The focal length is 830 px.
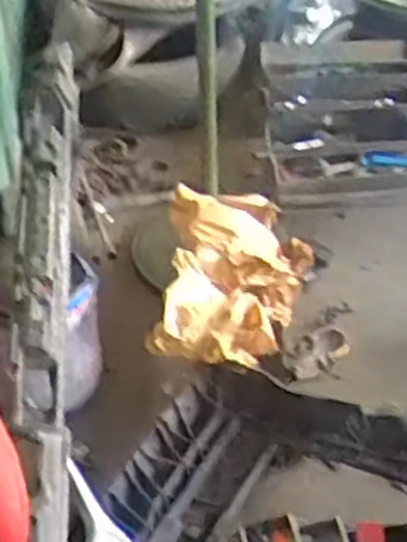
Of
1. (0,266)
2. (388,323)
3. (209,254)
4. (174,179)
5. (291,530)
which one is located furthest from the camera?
(174,179)

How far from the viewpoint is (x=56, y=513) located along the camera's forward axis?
4.375ft

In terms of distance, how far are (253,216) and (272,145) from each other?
453mm

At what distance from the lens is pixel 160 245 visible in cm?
208.1

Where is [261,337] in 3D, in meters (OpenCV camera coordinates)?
(0.118, 0.137, 1.703)

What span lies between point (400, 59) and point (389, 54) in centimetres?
3.9

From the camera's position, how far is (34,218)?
1.57 meters

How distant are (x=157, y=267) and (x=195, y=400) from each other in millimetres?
470

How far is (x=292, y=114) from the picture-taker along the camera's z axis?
2.45m

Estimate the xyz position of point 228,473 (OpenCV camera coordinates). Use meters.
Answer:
(0.049, 0.402, 1.630)

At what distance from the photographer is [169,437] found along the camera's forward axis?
1.63 metres

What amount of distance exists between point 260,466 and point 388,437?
0.26m

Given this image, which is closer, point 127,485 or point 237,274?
point 127,485

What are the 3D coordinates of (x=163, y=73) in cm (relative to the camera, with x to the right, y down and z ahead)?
(-12.2, -58.6, 256.7)

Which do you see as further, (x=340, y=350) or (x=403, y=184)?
(x=403, y=184)

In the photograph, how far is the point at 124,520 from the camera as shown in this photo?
149.1 centimetres

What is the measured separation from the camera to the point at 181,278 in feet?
5.31

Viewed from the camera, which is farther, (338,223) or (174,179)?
(174,179)

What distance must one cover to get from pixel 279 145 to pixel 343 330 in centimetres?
69.8

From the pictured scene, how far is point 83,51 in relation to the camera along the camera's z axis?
2.49m

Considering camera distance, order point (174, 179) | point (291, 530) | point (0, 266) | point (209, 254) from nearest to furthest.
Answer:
1. point (291, 530)
2. point (0, 266)
3. point (209, 254)
4. point (174, 179)

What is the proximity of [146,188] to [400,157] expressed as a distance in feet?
2.33

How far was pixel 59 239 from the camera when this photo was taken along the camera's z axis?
61.97 inches
